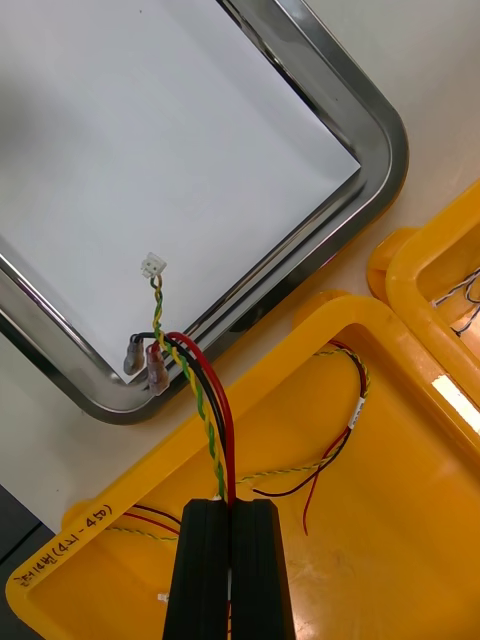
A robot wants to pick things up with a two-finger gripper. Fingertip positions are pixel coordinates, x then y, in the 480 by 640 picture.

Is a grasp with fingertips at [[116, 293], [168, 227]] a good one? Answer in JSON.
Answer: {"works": false, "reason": "slips"}

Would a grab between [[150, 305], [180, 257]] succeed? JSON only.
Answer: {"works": true}

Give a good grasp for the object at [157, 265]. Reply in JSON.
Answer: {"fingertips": [[138, 257], [173, 290]]}

